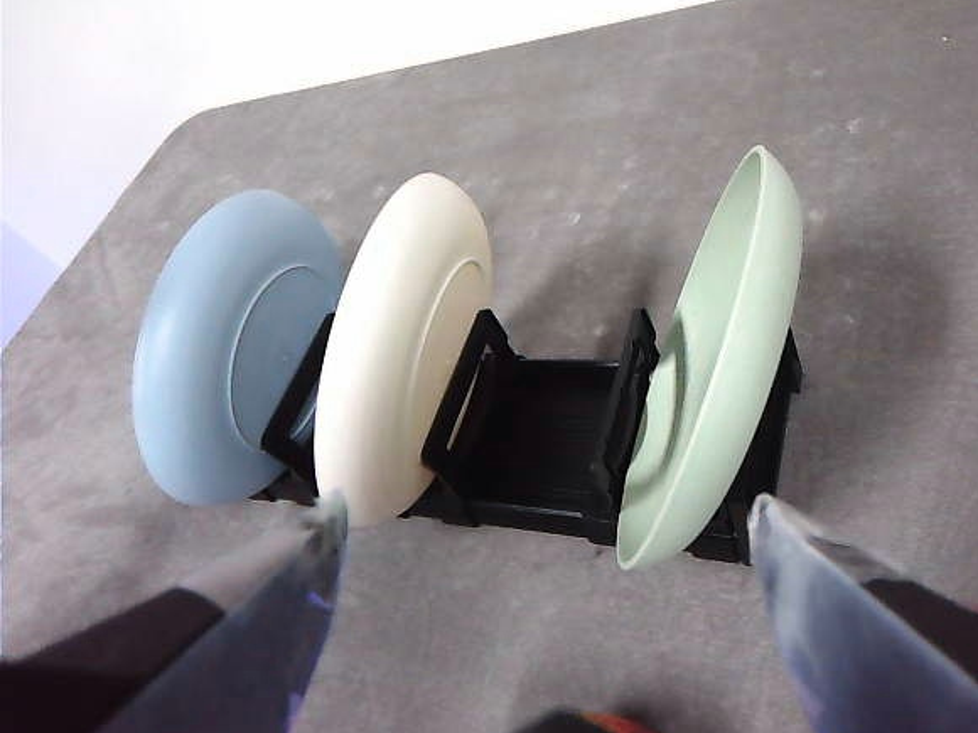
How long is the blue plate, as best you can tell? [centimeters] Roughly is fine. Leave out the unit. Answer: 19
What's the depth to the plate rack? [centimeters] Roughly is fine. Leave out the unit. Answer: 47
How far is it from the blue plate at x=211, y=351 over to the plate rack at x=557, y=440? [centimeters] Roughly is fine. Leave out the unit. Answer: 20
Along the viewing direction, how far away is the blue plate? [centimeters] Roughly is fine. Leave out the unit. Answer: 42
